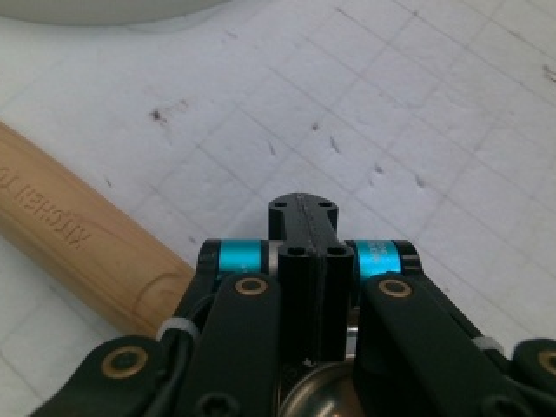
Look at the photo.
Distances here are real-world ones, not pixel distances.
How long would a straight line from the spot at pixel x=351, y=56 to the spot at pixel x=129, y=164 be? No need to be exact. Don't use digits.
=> Eighty-seven millimetres
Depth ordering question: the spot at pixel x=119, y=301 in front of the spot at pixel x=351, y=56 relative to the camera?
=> Yes
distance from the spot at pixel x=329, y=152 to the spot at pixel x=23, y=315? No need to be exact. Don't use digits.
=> One hundred two millimetres
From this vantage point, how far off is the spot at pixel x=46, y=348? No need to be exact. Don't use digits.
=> Ninety-seven millimetres
